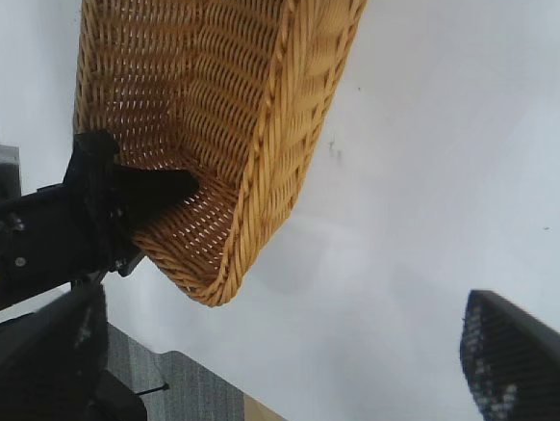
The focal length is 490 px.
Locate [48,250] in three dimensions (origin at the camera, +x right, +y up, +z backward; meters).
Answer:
(-0.135, -0.023, -0.293)

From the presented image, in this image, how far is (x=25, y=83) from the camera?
1.893 ft

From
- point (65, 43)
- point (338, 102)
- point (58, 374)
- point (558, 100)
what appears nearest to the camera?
point (58, 374)

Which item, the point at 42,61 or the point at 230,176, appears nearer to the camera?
the point at 230,176

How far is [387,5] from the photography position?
27.4 centimetres

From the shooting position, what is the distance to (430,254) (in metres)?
0.287

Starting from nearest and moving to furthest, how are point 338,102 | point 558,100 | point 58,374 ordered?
point 58,374 → point 558,100 → point 338,102

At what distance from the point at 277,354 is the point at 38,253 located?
0.192 metres

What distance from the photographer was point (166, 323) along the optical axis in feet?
1.603

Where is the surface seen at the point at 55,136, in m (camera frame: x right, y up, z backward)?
(-0.252, 0.083, -0.558)

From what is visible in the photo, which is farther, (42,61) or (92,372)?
(42,61)

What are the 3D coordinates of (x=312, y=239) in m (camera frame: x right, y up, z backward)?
(0.022, -0.020, -0.343)

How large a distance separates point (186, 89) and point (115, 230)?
13.0 centimetres

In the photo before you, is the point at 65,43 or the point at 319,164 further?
the point at 65,43

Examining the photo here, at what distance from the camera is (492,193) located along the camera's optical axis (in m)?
0.258

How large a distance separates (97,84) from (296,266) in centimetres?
18.6

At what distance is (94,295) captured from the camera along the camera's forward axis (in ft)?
0.373

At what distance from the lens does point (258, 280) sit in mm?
387

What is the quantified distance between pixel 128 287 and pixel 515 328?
1.549 feet

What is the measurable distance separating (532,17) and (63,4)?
0.441 m

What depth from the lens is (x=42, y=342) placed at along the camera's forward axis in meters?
0.093

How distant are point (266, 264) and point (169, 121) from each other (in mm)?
135

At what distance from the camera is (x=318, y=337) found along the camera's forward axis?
358mm
